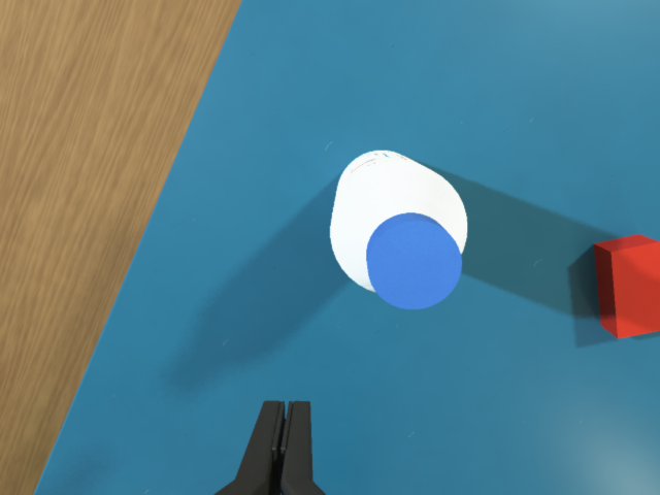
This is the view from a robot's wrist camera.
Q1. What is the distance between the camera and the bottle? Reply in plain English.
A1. Somewhere near 13.2 cm.

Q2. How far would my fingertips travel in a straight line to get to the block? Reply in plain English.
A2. Around 25.2 cm, I'd say.

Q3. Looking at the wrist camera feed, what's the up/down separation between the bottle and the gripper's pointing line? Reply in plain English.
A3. 4.5 cm up in the tool frame.

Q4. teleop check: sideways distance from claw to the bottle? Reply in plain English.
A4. Best guess: 3.4 cm to the right.

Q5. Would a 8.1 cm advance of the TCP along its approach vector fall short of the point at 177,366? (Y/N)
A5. Y

